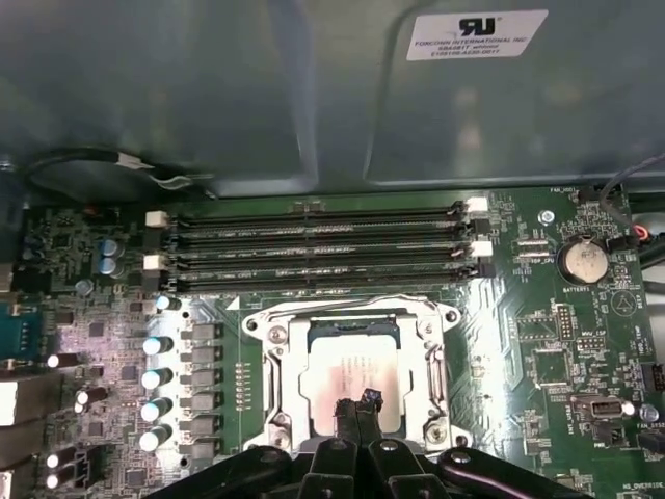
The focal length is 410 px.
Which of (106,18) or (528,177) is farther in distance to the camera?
(528,177)

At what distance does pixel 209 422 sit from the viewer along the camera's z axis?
0.603 ft

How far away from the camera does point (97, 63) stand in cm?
10.8

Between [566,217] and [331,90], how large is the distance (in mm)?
148

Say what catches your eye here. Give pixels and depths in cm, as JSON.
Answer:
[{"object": "socket", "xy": [272, 359], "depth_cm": 19.0}, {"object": "cpu", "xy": [348, 377], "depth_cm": 18.5}]

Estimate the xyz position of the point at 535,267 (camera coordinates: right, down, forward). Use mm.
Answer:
(101, 6, 202)

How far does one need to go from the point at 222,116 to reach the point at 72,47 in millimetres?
46

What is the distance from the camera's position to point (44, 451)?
0.188 meters

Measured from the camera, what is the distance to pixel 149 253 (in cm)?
19.1

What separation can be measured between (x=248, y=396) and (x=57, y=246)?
0.399 feet

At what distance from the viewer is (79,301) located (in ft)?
0.655

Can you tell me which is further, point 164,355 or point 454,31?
point 164,355

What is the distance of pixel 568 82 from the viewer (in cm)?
12.2

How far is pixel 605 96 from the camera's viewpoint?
13.1 cm

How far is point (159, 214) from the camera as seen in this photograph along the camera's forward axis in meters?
0.188

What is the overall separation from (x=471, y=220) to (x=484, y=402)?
8.5 cm

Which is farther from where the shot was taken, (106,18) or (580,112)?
(580,112)

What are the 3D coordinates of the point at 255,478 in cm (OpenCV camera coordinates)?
(-1.8, 5.4, 9.8)
